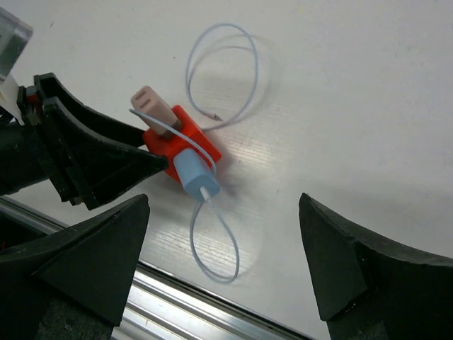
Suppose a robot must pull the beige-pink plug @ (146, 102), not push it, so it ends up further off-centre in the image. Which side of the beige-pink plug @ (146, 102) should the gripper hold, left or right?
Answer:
Left.
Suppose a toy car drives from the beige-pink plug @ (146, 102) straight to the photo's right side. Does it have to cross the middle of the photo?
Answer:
Yes.
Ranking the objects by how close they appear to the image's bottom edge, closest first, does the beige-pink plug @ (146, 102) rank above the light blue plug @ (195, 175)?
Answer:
No.
